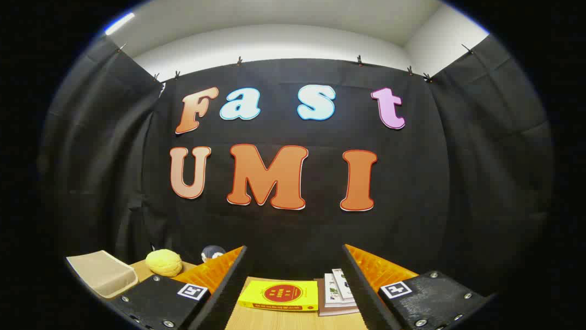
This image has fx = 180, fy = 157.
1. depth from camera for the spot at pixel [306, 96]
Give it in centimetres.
86.3 centimetres.
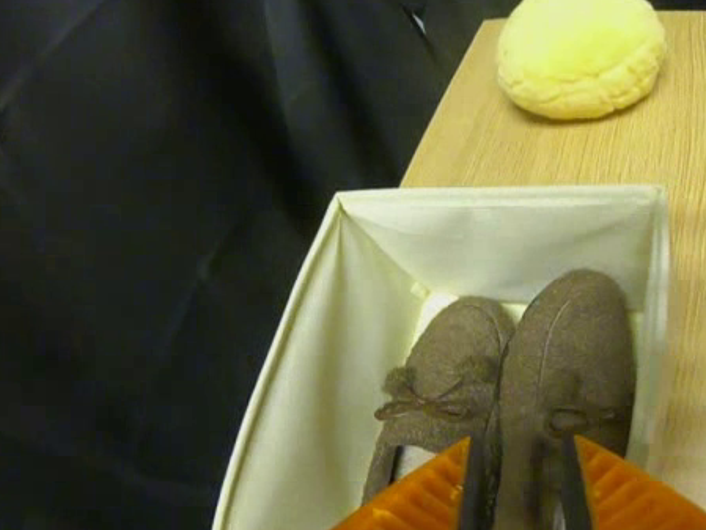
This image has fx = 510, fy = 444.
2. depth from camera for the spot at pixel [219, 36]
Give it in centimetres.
70.4 centimetres.
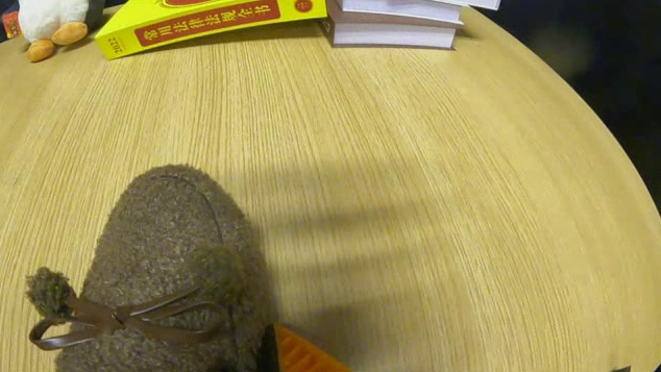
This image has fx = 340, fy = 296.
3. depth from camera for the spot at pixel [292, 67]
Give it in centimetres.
30.0 centimetres.
